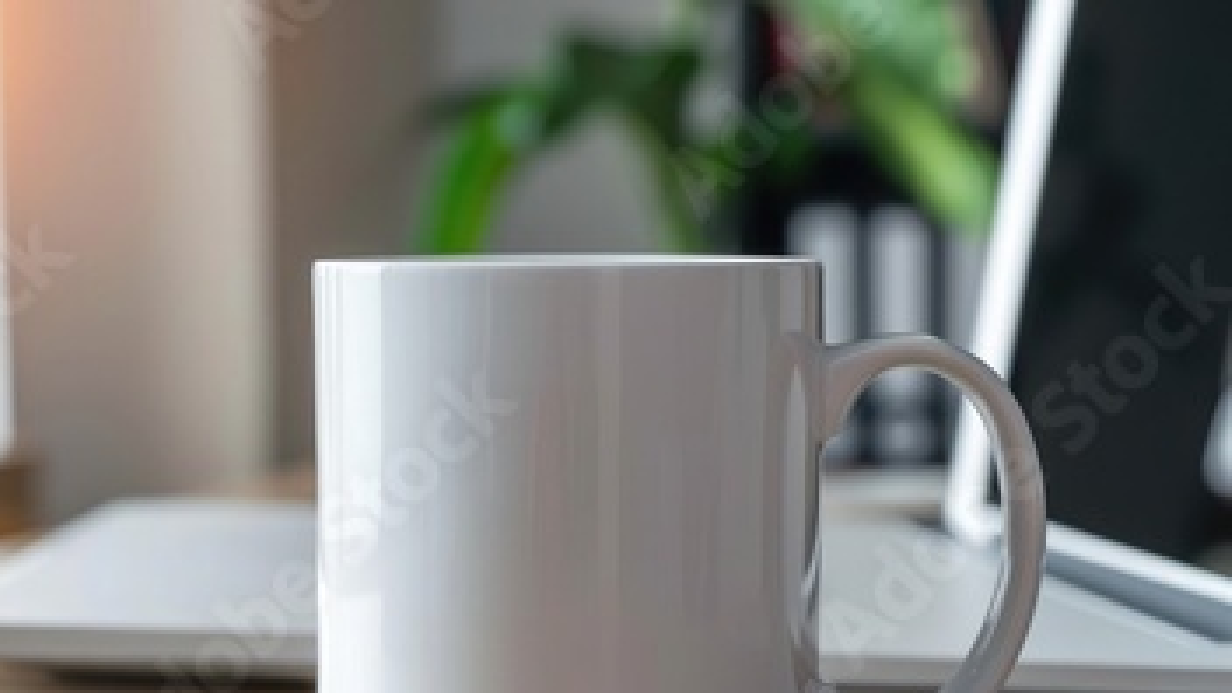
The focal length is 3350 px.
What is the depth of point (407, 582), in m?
0.554
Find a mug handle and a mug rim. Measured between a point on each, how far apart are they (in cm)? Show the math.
Mug handle: pixel (1013, 551), depth: about 56.1 cm
Mug rim: pixel (572, 260), depth: about 54.4 cm
Gap in the image plane: about 8.9 cm
Depth gap = 56.1 - 54.4 = 1.7 cm
Distance = sqrt(gap in the image plane^2 + depth gap^2) = sqrt(8.9^2 + 1.7^2) = 9.1 cm
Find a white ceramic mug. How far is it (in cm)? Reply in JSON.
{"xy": [603, 551], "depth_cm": 54.3}
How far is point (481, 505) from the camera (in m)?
0.545
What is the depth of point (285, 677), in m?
0.725
